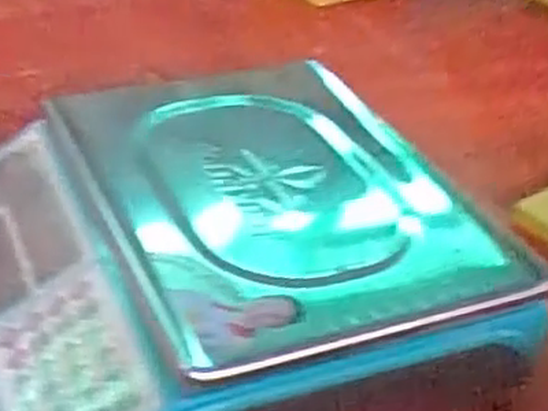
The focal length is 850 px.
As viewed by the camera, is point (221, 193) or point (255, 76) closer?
point (221, 193)

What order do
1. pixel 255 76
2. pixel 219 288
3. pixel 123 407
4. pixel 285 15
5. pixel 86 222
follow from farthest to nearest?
pixel 285 15
pixel 255 76
pixel 86 222
pixel 219 288
pixel 123 407

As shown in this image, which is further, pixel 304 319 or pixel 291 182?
pixel 291 182

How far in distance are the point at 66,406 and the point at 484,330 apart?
237 millimetres

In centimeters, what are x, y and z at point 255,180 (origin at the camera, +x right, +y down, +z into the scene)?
(-1.3, -1.7, 57.2)

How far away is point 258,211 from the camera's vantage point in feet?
1.886

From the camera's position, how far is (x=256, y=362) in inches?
17.11

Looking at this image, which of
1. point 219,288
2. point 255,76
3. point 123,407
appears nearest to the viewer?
point 123,407

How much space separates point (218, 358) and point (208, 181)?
16.9 centimetres

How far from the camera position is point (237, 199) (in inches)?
22.51

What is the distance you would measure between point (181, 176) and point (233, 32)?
0.569 metres

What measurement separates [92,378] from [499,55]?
2.211 feet

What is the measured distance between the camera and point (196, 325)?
44.6 centimetres

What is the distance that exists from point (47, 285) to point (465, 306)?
245mm

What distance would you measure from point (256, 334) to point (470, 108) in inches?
20.90

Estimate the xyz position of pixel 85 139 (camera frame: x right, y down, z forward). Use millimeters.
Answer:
(-134, -47, 597)

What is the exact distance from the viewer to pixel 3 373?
0.487m

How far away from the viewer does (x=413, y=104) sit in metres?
0.884

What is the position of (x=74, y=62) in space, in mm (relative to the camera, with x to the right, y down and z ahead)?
(-221, -159, 930)

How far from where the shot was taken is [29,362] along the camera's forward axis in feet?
1.579

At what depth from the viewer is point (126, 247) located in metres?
0.499

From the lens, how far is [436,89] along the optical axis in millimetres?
910
